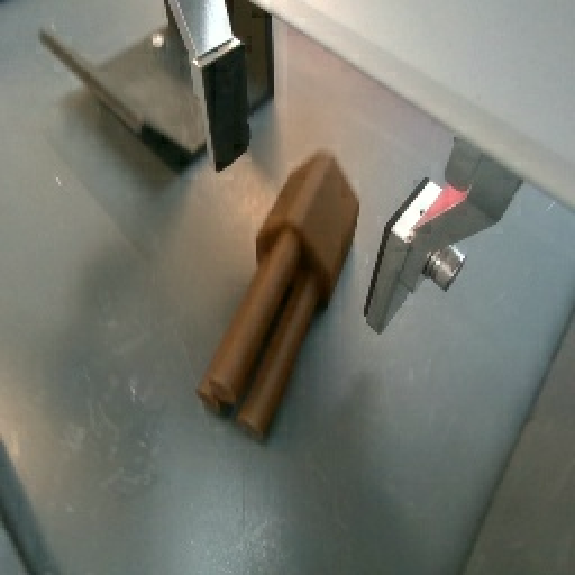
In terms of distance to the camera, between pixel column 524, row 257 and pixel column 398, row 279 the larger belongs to pixel column 524, row 257.
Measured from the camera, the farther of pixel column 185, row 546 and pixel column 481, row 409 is pixel column 481, row 409.
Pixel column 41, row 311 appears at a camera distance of 17.8 cm.
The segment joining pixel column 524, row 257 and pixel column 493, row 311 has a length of 3.7 cm.
